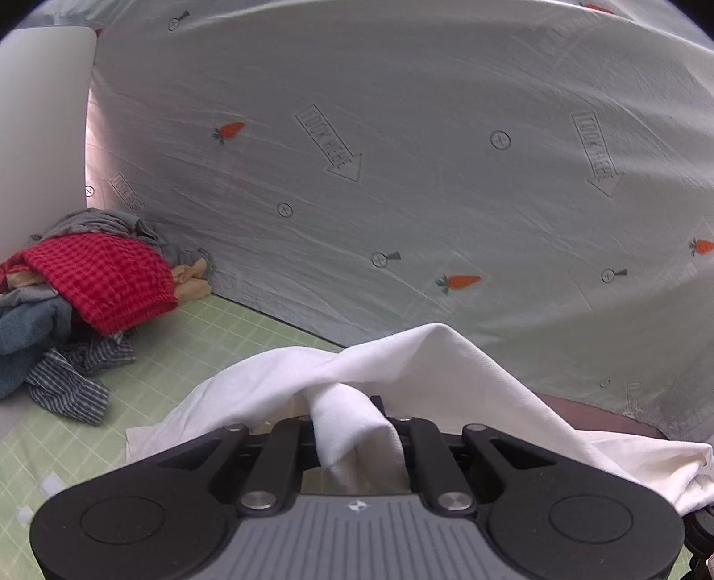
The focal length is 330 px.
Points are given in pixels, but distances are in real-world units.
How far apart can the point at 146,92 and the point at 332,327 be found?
0.616 meters

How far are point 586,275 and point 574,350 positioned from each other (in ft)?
0.569

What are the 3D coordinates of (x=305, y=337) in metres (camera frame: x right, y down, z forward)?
(-0.096, 0.022, 0.629)

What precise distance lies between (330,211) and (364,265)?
112mm

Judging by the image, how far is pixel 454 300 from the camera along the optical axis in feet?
1.827

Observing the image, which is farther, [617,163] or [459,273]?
[459,273]

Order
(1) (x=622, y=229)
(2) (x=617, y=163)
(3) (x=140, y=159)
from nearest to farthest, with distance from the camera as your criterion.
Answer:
(2) (x=617, y=163) < (1) (x=622, y=229) < (3) (x=140, y=159)

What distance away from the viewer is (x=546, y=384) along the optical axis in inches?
24.13

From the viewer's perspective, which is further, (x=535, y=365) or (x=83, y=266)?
(x=535, y=365)

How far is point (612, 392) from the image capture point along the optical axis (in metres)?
0.590

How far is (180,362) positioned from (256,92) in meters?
0.451

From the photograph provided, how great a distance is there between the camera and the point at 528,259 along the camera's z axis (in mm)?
478

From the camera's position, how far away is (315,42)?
1.129 ft

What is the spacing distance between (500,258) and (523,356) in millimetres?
215

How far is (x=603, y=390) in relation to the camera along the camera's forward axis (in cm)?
59.4

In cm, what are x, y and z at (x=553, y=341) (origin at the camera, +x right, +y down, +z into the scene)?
(37.6, 2.9, 55.5)

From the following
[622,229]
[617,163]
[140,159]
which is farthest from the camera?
[140,159]

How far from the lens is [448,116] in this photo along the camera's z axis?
1.249 feet

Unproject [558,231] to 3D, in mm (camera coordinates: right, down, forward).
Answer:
(315, -147, 434)

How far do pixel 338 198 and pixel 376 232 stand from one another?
0.275ft

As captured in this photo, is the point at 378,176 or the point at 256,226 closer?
the point at 378,176

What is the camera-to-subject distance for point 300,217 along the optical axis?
558 millimetres

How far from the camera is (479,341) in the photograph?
0.588 metres
